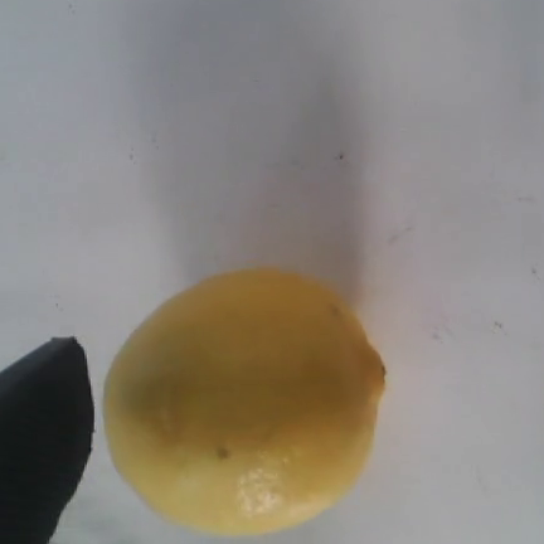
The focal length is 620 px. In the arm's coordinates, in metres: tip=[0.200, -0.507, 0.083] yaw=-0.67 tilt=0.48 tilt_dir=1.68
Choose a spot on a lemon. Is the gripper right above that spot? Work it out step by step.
Lemon: at (242, 401)
Where the gripper would land: (338, 370)
Error right in the picture ≈ -0.015 m
Error up in the picture ≈ -0.005 m
Picture right, in the arm's axes = (cos(yaw), sin(yaw)) = (cos(-0.67), sin(-0.67)) = (0.784, -0.621)
Picture up, in the arm's axes = (-sin(yaw), cos(yaw)) = (0.621, 0.784)
Move = error right · picture right + error up · picture up = -0.015 · (0.784, -0.621) + (-0.005) · (0.621, 0.784) = (-0.015, 0.005) m
New position = tip + move = (0.200, -0.507) + (-0.015, 0.005) = (0.185, -0.502) m
Distance to move = √((-0.015)² + 0.005²) = 0.016 m
Lined up (within 0.02 m)? 0.016 < 0.02, so yes
